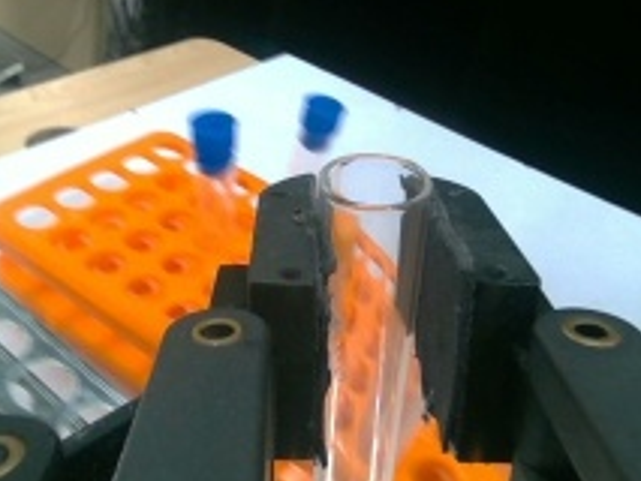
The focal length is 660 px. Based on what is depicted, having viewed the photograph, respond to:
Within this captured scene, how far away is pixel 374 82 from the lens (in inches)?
50.76

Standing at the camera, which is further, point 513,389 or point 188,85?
point 188,85

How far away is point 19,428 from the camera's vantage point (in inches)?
2.43

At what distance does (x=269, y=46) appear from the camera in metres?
1.434

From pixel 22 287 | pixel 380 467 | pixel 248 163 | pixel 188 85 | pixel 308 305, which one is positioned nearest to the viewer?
pixel 308 305

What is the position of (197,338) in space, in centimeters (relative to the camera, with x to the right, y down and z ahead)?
(-1.4, 1.1, 7.2)

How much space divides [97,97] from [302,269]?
0.491 metres

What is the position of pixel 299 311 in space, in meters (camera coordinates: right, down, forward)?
(-0.003, 0.009, 0.080)

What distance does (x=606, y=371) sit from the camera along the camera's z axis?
0.066 meters

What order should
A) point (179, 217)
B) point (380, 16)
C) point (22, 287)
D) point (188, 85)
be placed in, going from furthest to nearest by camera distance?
point (380, 16)
point (188, 85)
point (179, 217)
point (22, 287)

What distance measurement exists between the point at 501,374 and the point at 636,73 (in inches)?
41.31

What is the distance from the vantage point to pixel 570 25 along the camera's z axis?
40.30 inches

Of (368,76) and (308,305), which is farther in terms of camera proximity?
(368,76)

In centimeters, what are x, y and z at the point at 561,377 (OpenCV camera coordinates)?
(2.4, 1.4, 6.6)

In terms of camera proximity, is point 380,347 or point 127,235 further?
point 127,235

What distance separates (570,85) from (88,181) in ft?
3.034

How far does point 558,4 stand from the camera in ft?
3.359

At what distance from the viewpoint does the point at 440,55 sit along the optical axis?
118.0 cm

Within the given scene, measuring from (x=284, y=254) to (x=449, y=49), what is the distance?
1.157 meters

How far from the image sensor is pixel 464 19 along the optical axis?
3.702ft

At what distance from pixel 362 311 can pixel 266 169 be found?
368 millimetres

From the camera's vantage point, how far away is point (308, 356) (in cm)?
8.1

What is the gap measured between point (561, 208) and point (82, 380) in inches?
15.39
